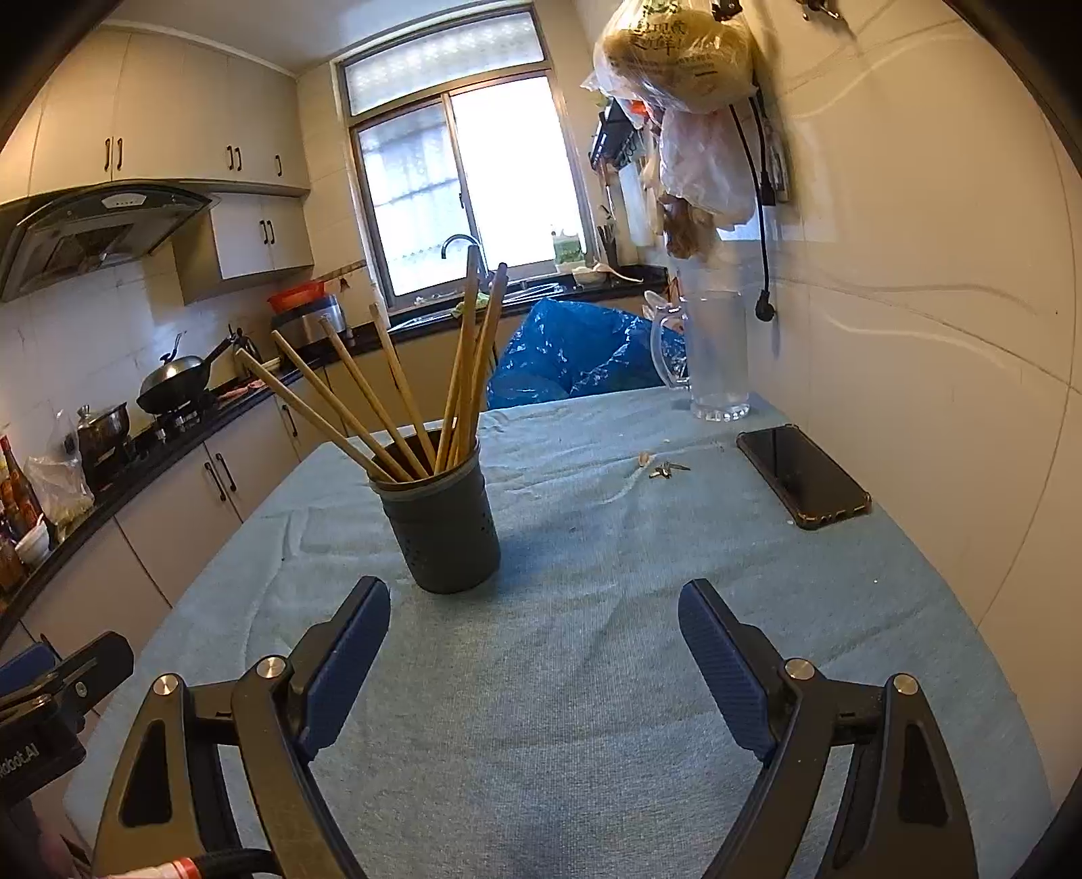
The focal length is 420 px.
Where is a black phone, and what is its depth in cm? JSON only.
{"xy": [820, 495], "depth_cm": 29.1}
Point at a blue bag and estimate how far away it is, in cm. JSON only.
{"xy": [569, 349], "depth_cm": 85.6}
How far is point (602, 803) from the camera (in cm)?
14.3
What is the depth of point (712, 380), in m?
0.46
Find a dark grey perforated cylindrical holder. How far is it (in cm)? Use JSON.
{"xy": [441, 517], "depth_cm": 26.5}
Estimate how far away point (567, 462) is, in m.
0.45
